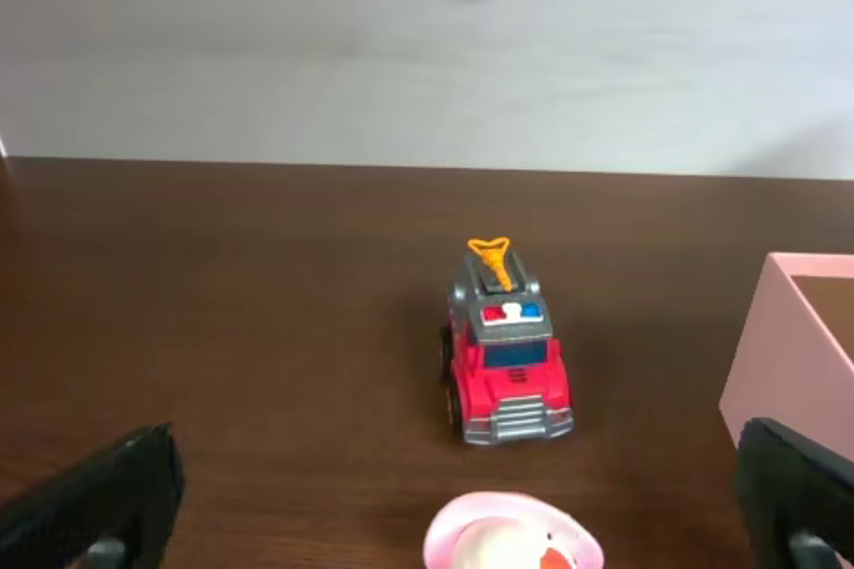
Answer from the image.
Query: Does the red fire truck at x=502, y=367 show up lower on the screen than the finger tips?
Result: No.
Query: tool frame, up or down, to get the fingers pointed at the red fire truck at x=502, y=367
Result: You'd move down.
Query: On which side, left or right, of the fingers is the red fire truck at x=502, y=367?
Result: My answer: right.
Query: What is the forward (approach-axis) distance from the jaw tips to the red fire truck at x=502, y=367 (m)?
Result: 0.169 meters or so.
